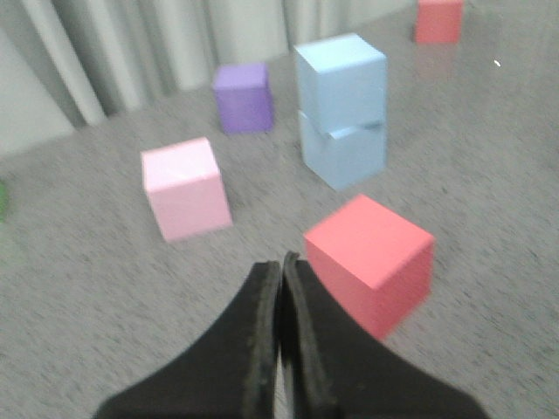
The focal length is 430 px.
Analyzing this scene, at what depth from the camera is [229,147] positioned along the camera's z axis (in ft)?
1.649

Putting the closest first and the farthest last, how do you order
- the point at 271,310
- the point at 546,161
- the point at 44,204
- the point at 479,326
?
the point at 271,310 < the point at 479,326 < the point at 546,161 < the point at 44,204

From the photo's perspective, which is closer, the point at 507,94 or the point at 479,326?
the point at 479,326

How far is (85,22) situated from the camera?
551mm

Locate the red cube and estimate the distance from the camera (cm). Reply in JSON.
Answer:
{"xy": [370, 258], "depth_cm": 26.9}

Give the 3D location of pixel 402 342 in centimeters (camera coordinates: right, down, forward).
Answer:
(8.2, 10.2, 28.8)

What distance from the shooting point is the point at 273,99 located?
0.583 m

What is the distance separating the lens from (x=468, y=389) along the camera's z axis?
25.9cm

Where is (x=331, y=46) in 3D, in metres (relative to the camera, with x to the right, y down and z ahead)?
(0.046, -0.128, 0.382)

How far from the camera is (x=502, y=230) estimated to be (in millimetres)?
354

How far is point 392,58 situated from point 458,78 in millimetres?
110

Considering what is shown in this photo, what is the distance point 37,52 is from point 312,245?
45.1 cm

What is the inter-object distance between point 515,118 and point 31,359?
51.3 cm

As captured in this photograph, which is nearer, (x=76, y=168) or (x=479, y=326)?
(x=479, y=326)

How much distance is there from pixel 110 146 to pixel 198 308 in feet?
0.964

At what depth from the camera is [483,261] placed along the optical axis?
1.089 feet

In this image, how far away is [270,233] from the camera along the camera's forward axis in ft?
1.256

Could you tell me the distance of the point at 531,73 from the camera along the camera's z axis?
0.555 metres
